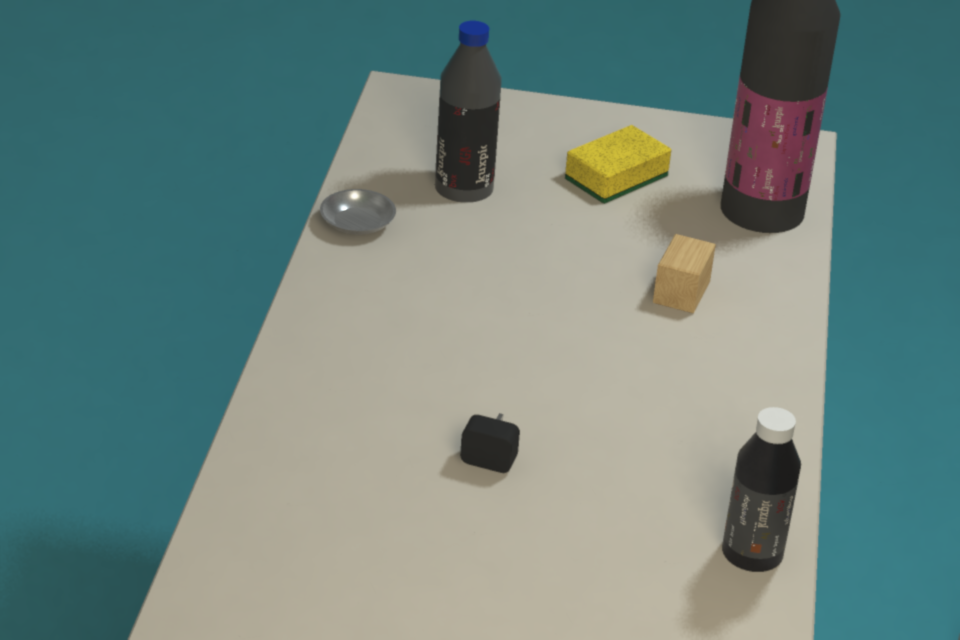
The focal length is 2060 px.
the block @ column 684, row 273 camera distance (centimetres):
197
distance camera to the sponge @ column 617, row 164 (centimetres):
214
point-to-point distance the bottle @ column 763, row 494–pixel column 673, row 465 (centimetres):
16
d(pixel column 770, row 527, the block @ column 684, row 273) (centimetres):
37
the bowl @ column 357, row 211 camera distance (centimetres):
209
